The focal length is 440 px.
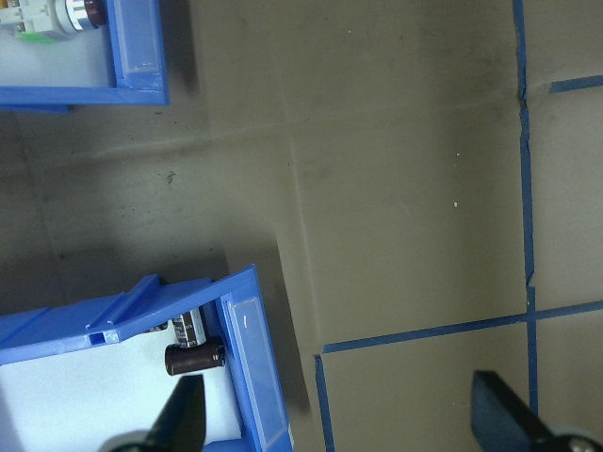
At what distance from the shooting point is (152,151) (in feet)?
1.393

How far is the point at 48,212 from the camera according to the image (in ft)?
1.419

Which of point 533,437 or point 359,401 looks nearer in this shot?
point 533,437

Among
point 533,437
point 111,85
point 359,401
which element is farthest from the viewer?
point 359,401

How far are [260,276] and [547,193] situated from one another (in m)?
0.309

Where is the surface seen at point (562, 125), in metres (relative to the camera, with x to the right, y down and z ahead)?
(0.258, -0.100, 0.435)

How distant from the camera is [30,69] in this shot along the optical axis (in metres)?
0.379

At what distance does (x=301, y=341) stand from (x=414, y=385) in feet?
0.454

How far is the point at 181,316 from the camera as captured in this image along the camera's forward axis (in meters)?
0.395

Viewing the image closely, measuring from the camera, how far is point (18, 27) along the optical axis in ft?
1.110

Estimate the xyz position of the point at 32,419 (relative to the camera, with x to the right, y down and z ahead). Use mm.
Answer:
(-286, 204, 453)

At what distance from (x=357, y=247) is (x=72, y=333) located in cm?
26.8

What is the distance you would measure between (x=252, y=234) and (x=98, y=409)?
246 millimetres

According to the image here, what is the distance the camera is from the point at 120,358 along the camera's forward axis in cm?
44.3

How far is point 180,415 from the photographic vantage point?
0.117m

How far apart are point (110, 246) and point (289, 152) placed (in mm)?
205

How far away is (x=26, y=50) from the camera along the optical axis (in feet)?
1.230

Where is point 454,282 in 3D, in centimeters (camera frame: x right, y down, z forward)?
(15.9, 6.2, 46.5)

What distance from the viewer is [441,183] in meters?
0.442

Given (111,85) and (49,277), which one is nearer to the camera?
(111,85)

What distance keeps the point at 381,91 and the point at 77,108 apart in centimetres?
29.1

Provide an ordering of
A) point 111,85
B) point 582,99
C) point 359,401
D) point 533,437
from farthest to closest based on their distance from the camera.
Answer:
point 359,401 → point 582,99 → point 111,85 → point 533,437

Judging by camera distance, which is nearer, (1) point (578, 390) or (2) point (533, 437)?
(2) point (533, 437)
